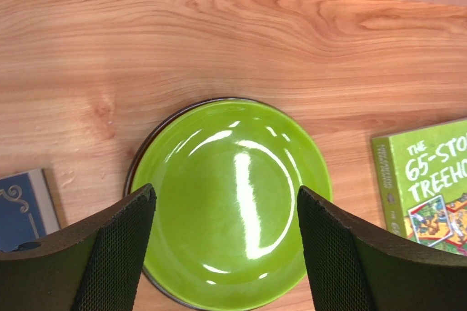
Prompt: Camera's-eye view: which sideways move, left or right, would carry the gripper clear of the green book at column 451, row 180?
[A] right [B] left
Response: [B] left

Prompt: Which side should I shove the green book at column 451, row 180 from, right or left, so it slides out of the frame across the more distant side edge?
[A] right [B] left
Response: [A] right

